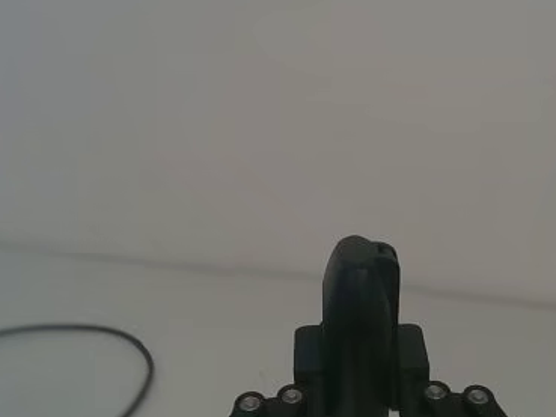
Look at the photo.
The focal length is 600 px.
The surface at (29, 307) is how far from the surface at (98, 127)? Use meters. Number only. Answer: 0.200
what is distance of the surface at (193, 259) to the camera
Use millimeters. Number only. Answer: 643
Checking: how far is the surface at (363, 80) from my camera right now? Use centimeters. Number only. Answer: 54.2
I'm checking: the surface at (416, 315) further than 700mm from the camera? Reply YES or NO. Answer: NO
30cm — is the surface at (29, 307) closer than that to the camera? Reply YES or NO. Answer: NO
